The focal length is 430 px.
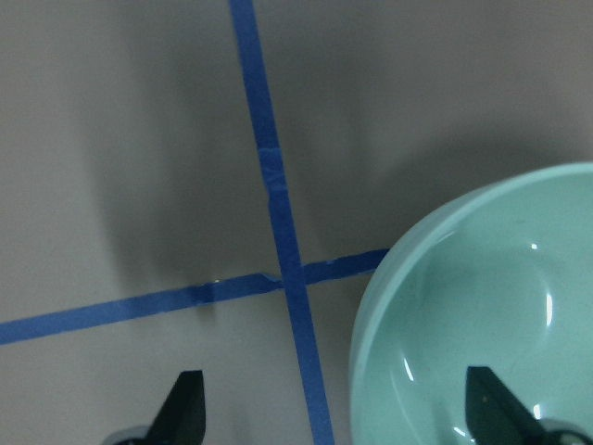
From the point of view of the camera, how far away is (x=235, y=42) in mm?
180

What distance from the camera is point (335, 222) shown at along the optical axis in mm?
197

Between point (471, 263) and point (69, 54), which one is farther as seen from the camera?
point (471, 263)

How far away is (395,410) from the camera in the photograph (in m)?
0.194

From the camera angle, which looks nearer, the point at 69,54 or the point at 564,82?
the point at 69,54

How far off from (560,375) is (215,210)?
17.8 cm

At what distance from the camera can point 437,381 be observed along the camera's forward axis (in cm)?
20.2

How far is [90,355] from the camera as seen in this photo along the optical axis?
194 mm

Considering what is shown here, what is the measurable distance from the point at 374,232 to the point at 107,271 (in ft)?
0.396

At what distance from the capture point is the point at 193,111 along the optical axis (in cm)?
18.4

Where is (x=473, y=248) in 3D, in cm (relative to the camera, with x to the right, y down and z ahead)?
(7.6, 1.2, 19.3)

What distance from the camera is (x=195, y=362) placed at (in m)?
0.200

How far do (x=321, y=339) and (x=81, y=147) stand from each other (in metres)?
0.136

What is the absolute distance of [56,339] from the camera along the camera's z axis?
0.625 ft

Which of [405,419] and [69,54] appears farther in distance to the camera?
[405,419]

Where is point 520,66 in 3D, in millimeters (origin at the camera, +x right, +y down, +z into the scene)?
(96, -69, 192)

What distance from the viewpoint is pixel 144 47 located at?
17.7 cm

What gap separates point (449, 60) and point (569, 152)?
0.072 meters

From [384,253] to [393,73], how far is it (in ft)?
0.264

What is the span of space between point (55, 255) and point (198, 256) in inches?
2.38

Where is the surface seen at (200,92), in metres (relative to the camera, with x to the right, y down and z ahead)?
(-0.043, -0.054, 0.182)
